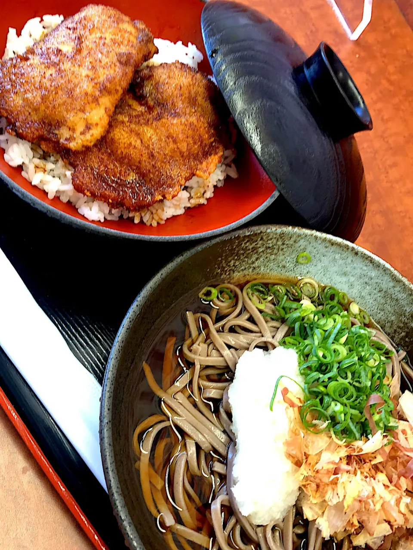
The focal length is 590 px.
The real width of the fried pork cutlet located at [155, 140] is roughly 65 mm.
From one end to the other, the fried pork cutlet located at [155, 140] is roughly 104 mm.
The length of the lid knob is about 50 mm.
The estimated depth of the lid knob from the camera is 328 mm.
